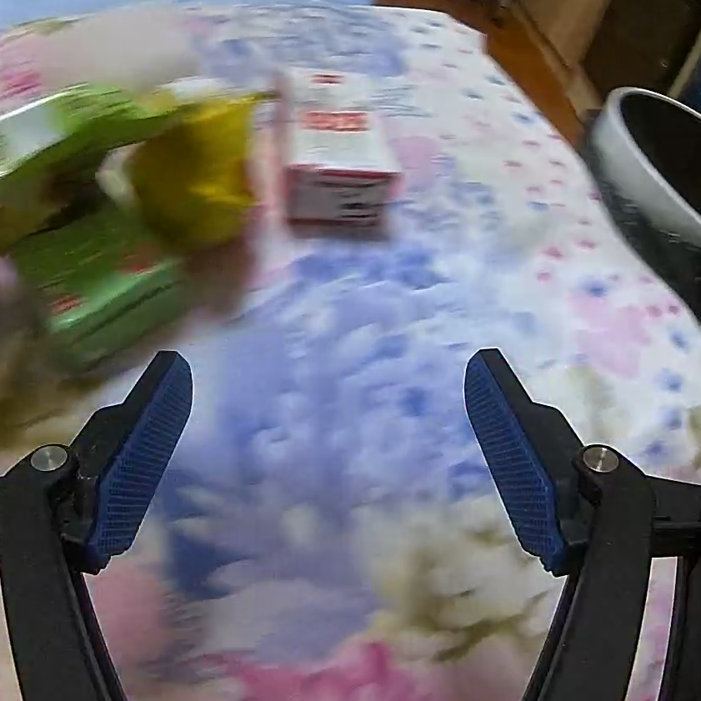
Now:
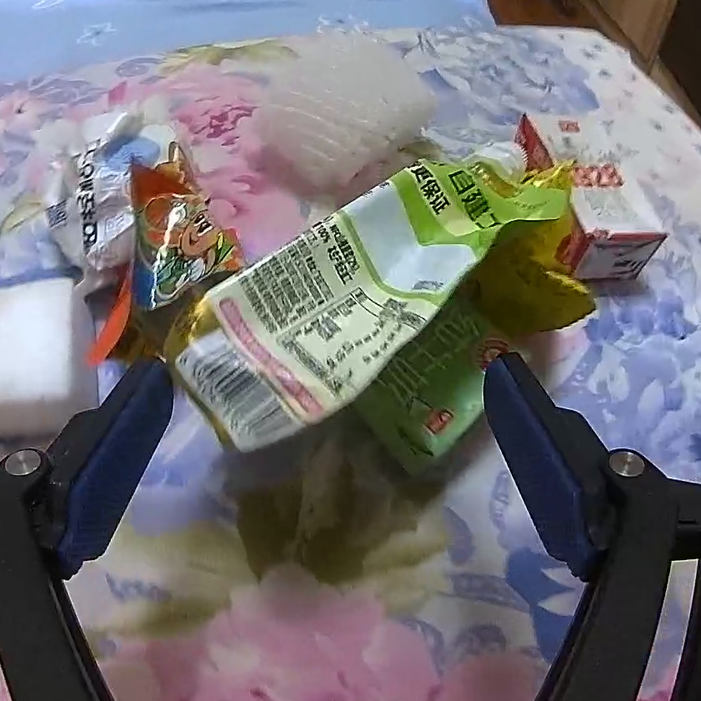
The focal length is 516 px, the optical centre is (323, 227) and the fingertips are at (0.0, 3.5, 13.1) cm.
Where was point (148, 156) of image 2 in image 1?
out of view
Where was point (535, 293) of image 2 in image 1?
[189, 208]
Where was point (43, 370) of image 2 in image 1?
out of view
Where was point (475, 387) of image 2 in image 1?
[109, 284]
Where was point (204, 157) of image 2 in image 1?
[3, 108]
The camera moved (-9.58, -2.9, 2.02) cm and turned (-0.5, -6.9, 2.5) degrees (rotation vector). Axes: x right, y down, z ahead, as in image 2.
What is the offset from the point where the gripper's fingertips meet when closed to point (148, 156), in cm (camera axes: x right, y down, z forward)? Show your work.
In image 1: out of view, so can't triangulate
Depth ≈ 19.5 cm
Right of the camera ≈ -6.9 cm
Down from the camera ≈ -2.8 cm
From the fingertips = (right, down, depth) − fingertips = (-6.9, -2.8, 19.5) − (0.0, 3.5, 13.1) = (-6.9, -6.3, 6.4) cm
Between the fingers? no
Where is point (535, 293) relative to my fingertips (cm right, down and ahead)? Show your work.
In image 1: (189, 208)
Lens distortion: noticeable, but triangulation still works here
Without the rotation = (189, 208) rotated by (0.5, 6.9, -2.5) degrees = (253, 208)
Shift in x = 253 − 535 = -282 px
Pixels from centre = 253 − 323 = -70 px
Depth = (focal length × move right − pixels from centre × move ahead) / shift = (516 × (-9.58) − (-70) × 2.02) / (-282) = (-4943.28 − (-141.4)) / (-282) = -4801.88 / (-282) = 17.0 cm
Right of the camera ≈ 7.5 cm
Down from the camera ≈ 2.3 cm
From the fingertips = (right, down, depth) − fingertips = (7.5, 2.3, 17.0) − (0.0, 3.5, 13.1) = (7.5, -1.2, 3.9) cm
Between the fingers? no
